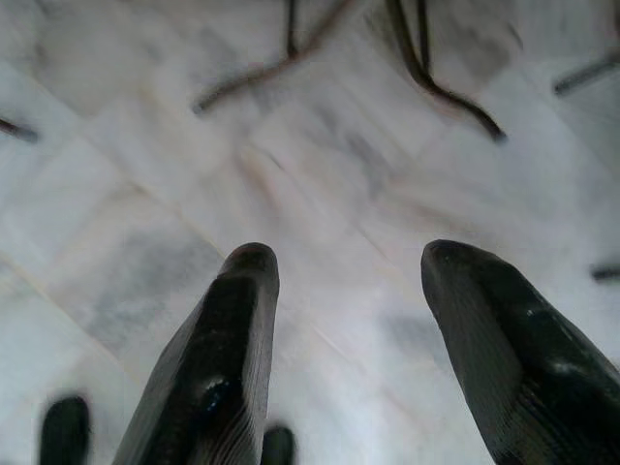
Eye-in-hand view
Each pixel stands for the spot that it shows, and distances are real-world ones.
Calculate the distance from the spot at [38, 293] to the spot at [380, 52]. Tell me briefly.
roughly 84.7 cm

How far from the camera would you say the spot at [356, 303] is? Tell me briefly.
Looks like 71.3 cm.

Checking: how far is the spot at [380, 52] from my camera right now? Tell me briefly.
About 89.6 cm.

Taking the spot at [38, 293] as the closer one, how much farther is the spot at [262, 61]? Tell me briefly.
The gap is 17.7 cm.

Is the spot at [395, 325] nearer the camera than the spot at [467, 53], or is it the reverse? Tell me briefly.
The spot at [395, 325] is closer.

Judging from the image, how far is the spot at [395, 325] from the spot at [584, 134]? Tell me briefly.
My estimate is 61.1 cm.

What depth would a depth sensor at the camera report for the spot at [584, 134]? Tell me briefly.
Close to 86.4 cm.

